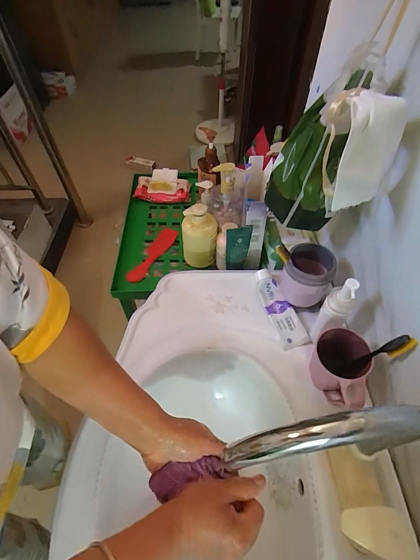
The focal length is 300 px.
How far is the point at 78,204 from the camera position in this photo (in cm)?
161.2

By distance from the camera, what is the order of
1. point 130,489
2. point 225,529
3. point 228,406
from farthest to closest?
point 228,406 → point 130,489 → point 225,529

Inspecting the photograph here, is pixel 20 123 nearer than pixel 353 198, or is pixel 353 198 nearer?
pixel 353 198

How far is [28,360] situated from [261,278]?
452 millimetres

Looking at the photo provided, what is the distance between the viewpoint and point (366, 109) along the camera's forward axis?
0.34 m

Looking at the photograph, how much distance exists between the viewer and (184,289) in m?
0.65

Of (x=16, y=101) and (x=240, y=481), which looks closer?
(x=240, y=481)

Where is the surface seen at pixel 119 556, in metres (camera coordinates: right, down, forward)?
(-0.089, 0.268, 0.307)

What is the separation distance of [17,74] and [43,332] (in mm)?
1332

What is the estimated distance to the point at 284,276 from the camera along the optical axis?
65.4 centimetres

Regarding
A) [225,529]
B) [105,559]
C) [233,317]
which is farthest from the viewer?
[233,317]

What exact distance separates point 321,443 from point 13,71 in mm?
1549

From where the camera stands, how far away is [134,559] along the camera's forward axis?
30.7 cm

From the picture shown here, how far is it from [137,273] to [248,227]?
332 millimetres

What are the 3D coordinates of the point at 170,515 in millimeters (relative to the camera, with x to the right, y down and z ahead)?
(-45, 257, 347)

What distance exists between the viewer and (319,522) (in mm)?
445

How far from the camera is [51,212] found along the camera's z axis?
5.355 ft

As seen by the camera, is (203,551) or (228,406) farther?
(228,406)

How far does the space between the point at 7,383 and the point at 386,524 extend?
0.45 metres

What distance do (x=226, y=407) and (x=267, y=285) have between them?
249 mm

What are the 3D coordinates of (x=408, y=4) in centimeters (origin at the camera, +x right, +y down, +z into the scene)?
(21.6, -30.1, 31.8)

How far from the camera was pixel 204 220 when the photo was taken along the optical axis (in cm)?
70.7

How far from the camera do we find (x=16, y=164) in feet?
4.47
